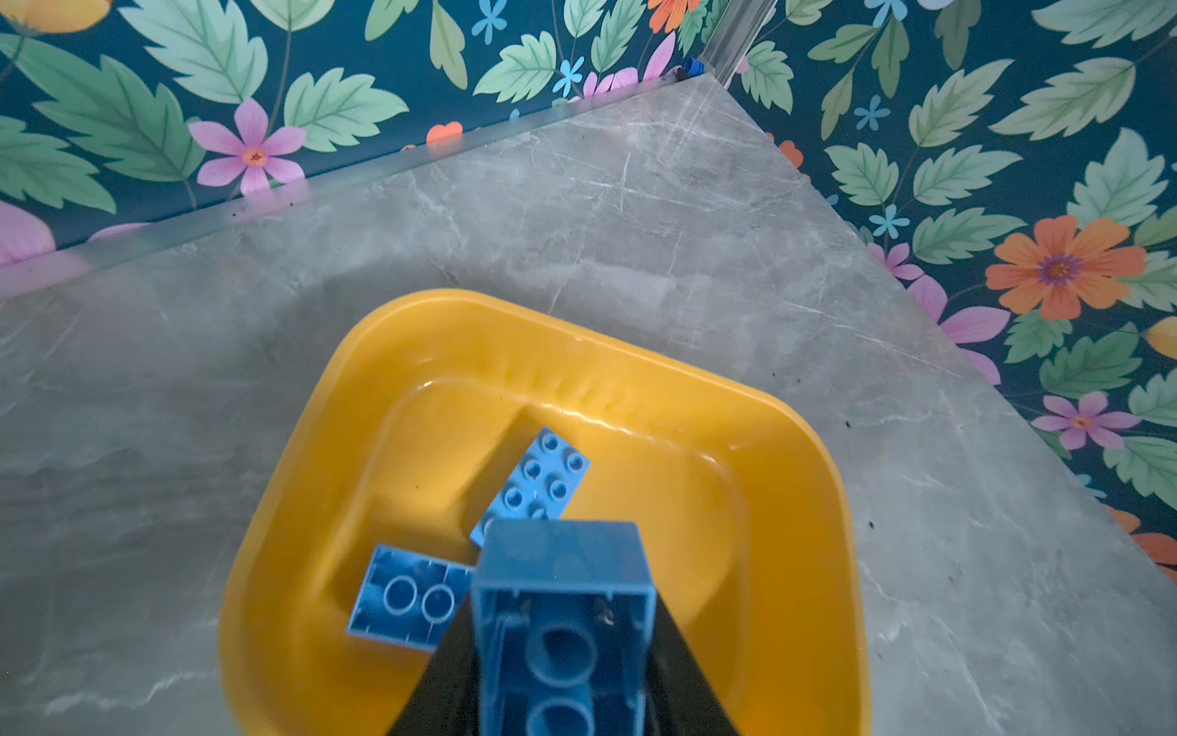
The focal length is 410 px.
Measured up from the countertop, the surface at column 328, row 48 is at 5 centimeters.
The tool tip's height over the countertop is 13 centimeters.
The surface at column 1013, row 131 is 10 centimeters above the countertop.
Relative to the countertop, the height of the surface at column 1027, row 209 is 8 centimeters.
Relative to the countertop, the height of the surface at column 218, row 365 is 0 centimeters.
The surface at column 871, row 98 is 6 centimeters above the countertop.
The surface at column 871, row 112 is 5 centimeters above the countertop.
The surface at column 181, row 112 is 4 centimeters above the countertop.
